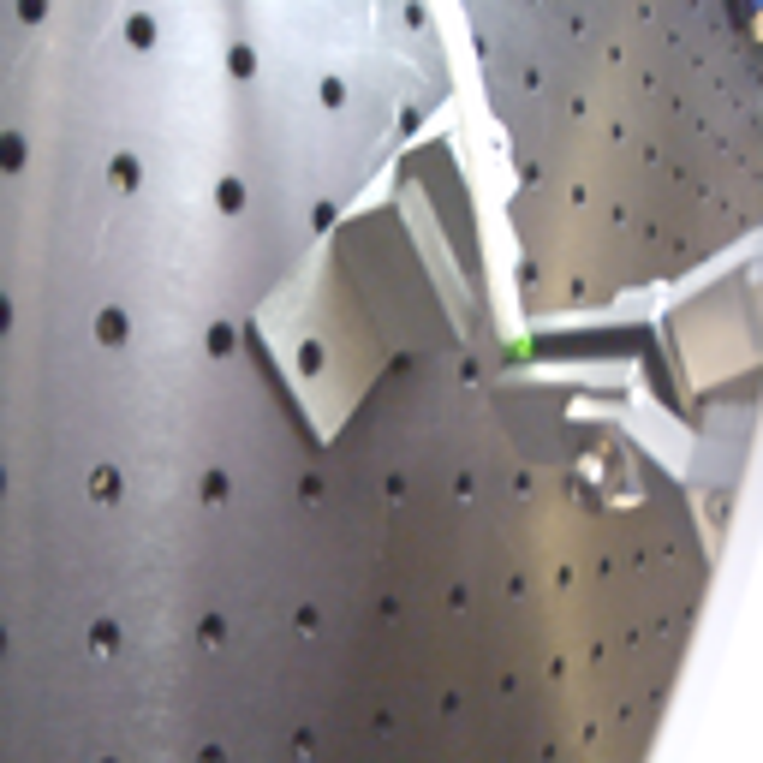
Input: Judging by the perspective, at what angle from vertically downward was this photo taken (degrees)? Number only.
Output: 35
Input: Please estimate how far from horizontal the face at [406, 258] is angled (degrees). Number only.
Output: 88
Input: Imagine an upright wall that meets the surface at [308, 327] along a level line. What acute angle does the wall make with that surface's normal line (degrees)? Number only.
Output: 2
